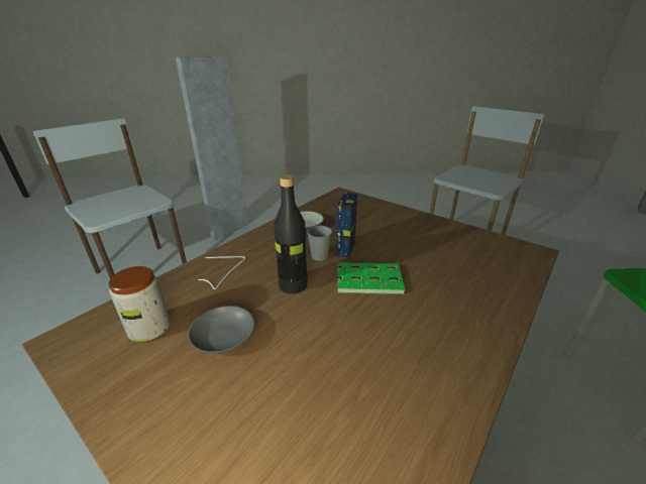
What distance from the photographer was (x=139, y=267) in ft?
2.385

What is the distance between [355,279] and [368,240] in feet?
0.778

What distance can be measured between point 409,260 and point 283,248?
1.324 ft

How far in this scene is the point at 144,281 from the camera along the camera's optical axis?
2.247ft

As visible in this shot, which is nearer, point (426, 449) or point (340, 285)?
point (426, 449)

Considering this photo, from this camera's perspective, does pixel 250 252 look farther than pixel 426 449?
Yes

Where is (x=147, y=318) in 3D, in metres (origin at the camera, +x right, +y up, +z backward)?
(-0.366, -0.159, -0.711)

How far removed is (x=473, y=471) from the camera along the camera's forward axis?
0.516 m

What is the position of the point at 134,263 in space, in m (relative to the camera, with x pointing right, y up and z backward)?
(-1.202, -0.139, -2.173)

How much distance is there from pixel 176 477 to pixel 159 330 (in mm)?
314

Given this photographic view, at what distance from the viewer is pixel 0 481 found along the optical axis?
1.105 metres

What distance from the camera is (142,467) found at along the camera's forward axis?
1.714 feet

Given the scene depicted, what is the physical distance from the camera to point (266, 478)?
1.669ft

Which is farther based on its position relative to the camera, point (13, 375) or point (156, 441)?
point (13, 375)

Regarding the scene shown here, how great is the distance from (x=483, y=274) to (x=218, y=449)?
771 mm

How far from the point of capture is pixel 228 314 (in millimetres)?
791

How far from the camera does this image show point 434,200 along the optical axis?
2231 millimetres
